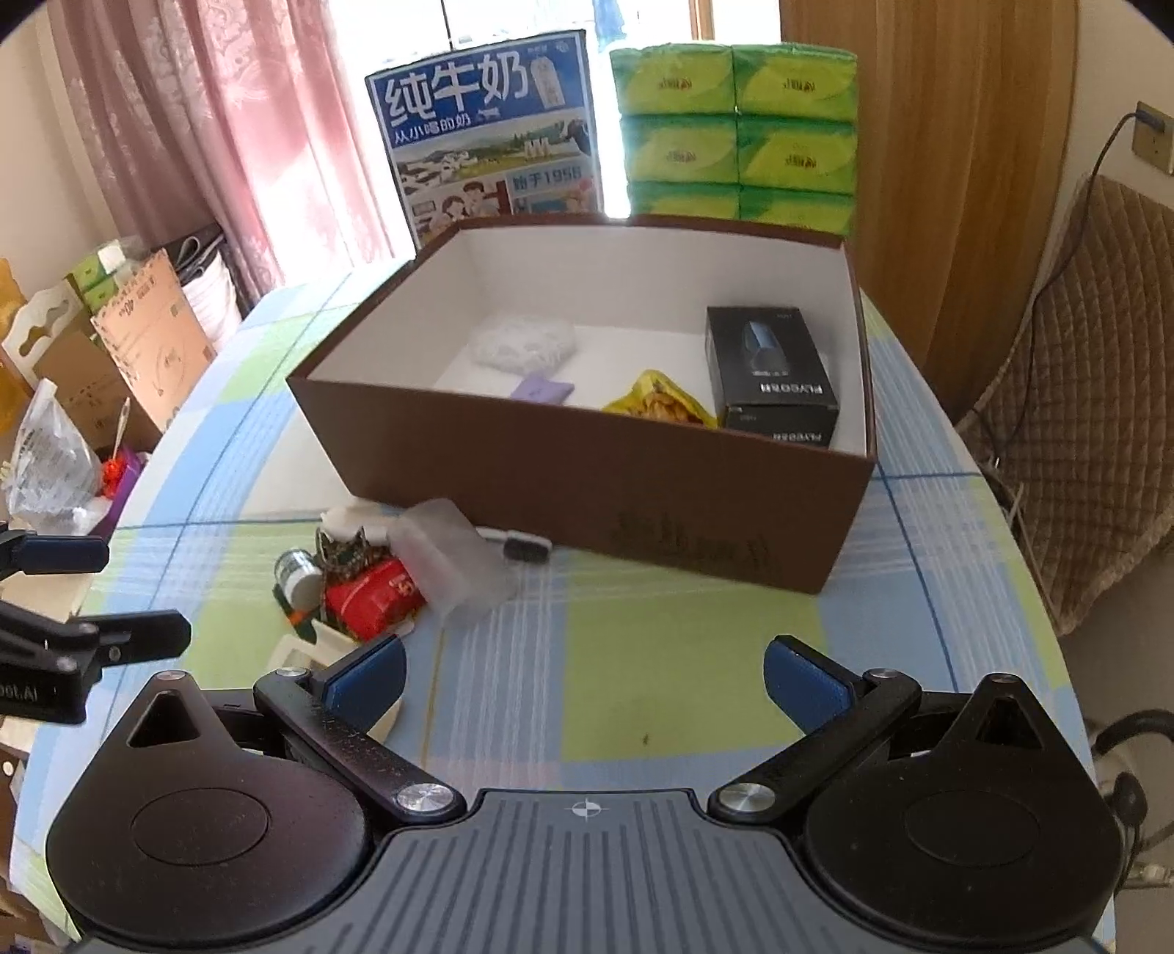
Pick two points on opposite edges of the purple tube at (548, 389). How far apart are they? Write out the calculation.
Actual span ≈ 4.6 cm
Opposite edges: (517, 385), (570, 393)
Apparent span = √((570 − 517)² + (393 − 385)²) = 54 px
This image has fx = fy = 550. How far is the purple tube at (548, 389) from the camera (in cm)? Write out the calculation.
Distance from the camera = focal length × actual span ÷ apparent span = 550 × 4.6 ÷ 54 = 46.9 cm
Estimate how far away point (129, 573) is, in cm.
38.5
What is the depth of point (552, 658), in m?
0.30
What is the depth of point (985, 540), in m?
0.31
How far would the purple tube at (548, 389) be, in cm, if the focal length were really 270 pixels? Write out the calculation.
Distance from the camera = focal length × actual span ÷ apparent span = 270 × 4.6 ÷ 54 = 23.0 cm
